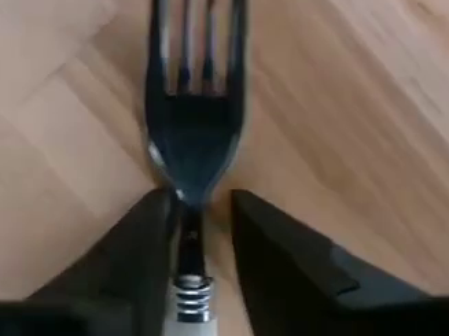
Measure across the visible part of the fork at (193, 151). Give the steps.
Physical span ~ 1.8 cm
Edge pixels: (149, 150), (235, 152)
Apparent span = sqrt((235 - 149)**2 + (152 - 150)**2) = 86 px
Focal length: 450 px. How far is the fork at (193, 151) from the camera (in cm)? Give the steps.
Depth = focal length * physical span / apparent span = 450 * 1.8 / 86 = 9.4 cm
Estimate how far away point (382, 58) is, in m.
0.097
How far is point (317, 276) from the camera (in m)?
0.064
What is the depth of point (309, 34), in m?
0.096
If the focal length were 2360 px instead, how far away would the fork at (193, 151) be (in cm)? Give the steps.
Depth = focal length * physical span / apparent span = 2360 * 1.8 / 86 = 49.4 cm
